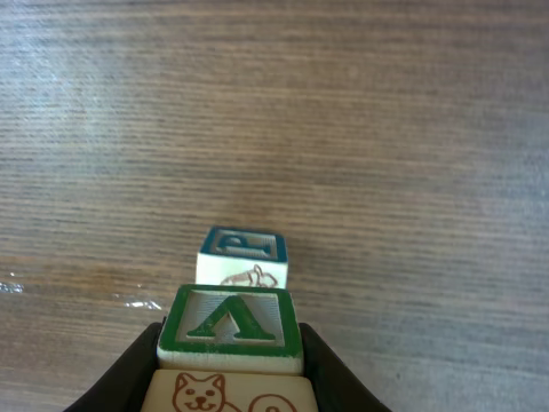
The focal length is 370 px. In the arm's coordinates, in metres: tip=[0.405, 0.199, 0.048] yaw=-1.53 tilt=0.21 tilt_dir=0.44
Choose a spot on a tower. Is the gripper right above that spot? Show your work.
Tower: pixel (243, 258)
Where the gripper would land: (228, 341)
Gap right in the image ≈ 0.001 m
Gap up in the image ≈ 0.010 m
Image right, in the arm's axes = (cos(yaw), sin(yaw)) = (cos(-1.53), sin(-1.53)) = (0.041, -0.999)
Image up, in the arm's axes = (-sin(yaw), cos(yaw)) = (0.999, 0.041)
Move = gap right * image right + gap up * image up = 0.001 * (0.041, -0.999) + 0.010 * (0.999, 0.041) = (0.010, -0.001) m
New position = tip + move = (0.405, 0.199) + (0.010, -0.001) = (0.415, 0.198) m
Distance to move = sqrt(0.010^2 + (-0.001)^2) = 0.010 m
Lined up (within 0.02 m)? 0.010 < 0.02, so yes
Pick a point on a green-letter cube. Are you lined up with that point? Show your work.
Green-letter cube: pixel (233, 318)
Where the gripper would land: (228, 341)
Gap right in the image ≈ 0.001 m
Gap up in the image ≈ 0.009 m
Image right, in the arm's axes = (cos(yaw), sin(yaw)) = (cos(-1.53), sin(-1.53)) = (0.041, -0.999)
Image up, in the arm's axes = (-sin(yaw), cos(yaw)) = (0.999, 0.041)
Move = gap right * image right + gap up * image up = 0.001 * (0.041, -0.999) + 0.009 * (0.999, 0.041) = (0.009, -0.001) m
New position = tip + move = (0.405, 0.199) + (0.009, -0.001) = (0.414, 0.198) m
Distance to move = sqrt(0.009^2 + (-0.001)^2) = 0.009 m
Lined up (within 0.02 m)? 0.009 < 0.02, so yes
